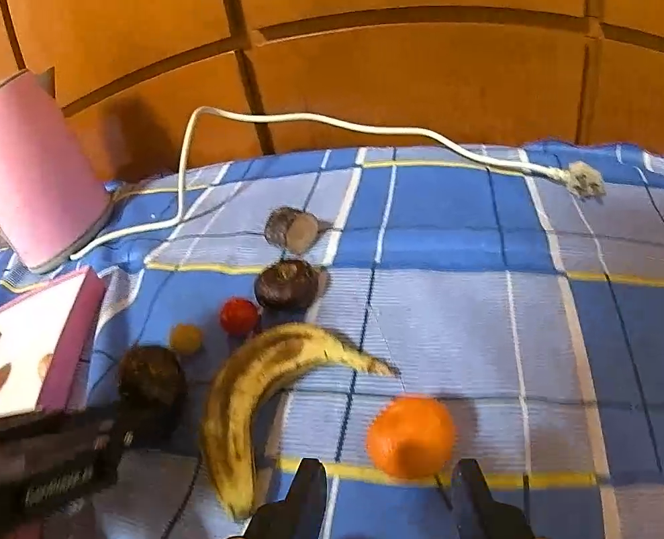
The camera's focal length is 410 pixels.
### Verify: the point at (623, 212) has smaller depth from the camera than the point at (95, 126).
Yes.

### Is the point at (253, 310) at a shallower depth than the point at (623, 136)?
Yes.

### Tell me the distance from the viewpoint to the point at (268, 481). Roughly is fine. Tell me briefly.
Roughly 19 cm.

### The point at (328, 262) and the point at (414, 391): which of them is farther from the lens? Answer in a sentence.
The point at (328, 262) is more distant.

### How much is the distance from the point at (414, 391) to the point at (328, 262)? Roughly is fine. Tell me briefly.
About 13 cm.

